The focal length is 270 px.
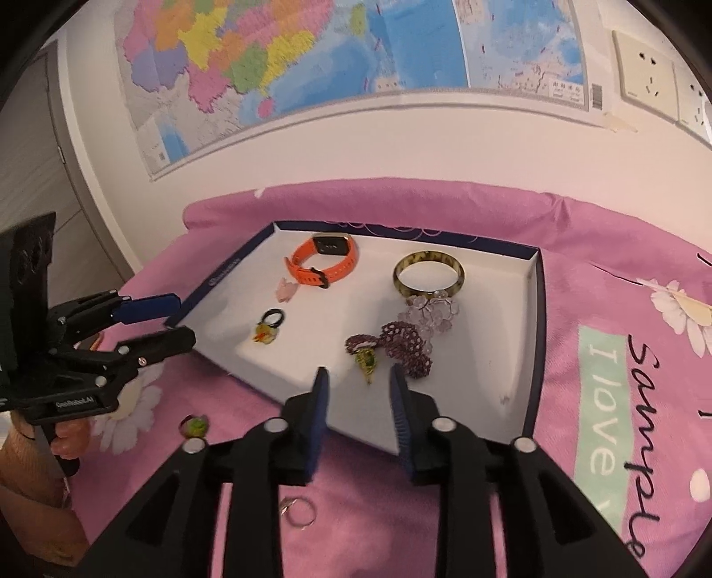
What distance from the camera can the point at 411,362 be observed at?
16.7 centimetres

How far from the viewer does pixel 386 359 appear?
0.603 feet

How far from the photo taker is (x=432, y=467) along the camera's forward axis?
63 millimetres

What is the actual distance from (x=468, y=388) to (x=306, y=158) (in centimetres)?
36.0

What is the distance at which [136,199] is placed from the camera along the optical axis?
2.200 feet

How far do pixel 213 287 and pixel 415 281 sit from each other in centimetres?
20.7

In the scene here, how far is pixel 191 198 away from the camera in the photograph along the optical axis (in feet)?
1.736

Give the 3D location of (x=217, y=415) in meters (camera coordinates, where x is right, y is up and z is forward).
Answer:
(-0.105, -0.081, 0.174)

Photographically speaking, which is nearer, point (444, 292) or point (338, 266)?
point (444, 292)

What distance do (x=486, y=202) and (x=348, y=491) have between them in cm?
30.0

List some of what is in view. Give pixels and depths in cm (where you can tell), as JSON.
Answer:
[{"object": "purple beaded bracelet", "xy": [403, 341]}, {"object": "colourful wall map", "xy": [312, 58]}, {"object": "pink flowered bedcover", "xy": [592, 249]}, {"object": "clear lilac crystal bead bracelet", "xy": [430, 314]}, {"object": "thin silver ring", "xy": [299, 512]}, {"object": "green stone", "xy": [366, 361], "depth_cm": 18.0}]

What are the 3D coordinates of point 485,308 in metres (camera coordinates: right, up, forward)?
(0.099, -0.001, 0.197)

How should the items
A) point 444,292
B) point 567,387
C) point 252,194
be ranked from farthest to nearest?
point 252,194
point 444,292
point 567,387

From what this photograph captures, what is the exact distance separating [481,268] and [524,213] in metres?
0.104

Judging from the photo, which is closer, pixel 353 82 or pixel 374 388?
pixel 374 388

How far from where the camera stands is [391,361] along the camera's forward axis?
0.599ft

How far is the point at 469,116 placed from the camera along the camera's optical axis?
0.223 meters

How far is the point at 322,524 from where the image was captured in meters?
0.113
